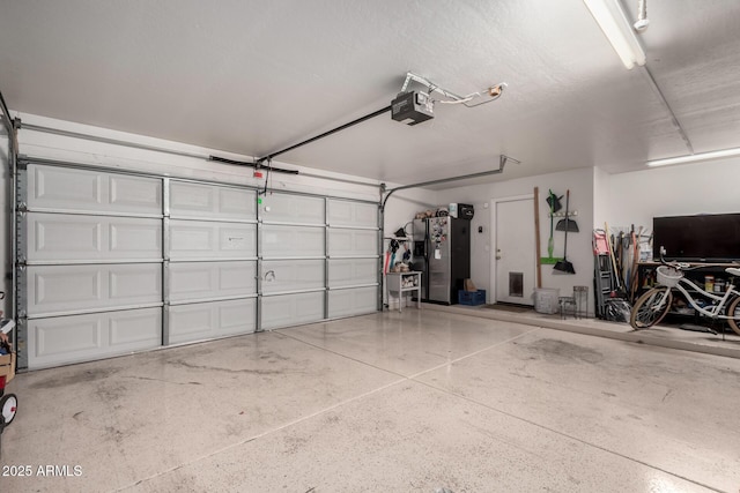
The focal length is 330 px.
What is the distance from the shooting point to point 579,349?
4.15 meters

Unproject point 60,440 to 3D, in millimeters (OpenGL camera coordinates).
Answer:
(-2034, -1278, -2201)

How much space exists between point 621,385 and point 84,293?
5555 mm

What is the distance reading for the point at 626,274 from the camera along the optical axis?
19.4 ft

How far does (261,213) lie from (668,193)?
263 inches

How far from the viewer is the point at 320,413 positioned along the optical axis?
2527 millimetres

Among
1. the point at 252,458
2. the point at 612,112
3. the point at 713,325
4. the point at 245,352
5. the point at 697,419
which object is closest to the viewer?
the point at 252,458

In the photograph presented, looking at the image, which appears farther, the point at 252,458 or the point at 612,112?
the point at 612,112

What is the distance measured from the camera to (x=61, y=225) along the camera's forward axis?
3.61 meters

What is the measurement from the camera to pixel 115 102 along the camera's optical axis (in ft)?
10.5

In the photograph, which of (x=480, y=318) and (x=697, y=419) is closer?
(x=697, y=419)

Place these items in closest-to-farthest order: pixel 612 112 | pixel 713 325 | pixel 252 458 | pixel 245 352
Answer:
pixel 252 458 → pixel 612 112 → pixel 245 352 → pixel 713 325

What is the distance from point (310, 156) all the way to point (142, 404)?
12.0 ft

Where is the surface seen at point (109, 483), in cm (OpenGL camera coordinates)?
(-140, -127, -180)

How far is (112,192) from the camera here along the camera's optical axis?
3.90 m

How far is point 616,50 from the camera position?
2164mm

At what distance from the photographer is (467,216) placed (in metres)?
7.22

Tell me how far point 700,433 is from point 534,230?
4.54 meters

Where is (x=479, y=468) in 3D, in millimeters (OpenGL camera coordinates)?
(623, -1266, -1908)

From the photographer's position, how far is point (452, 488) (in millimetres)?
1740

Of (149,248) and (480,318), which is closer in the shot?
(149,248)

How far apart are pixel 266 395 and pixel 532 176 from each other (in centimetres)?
597

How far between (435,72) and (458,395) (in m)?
2.64
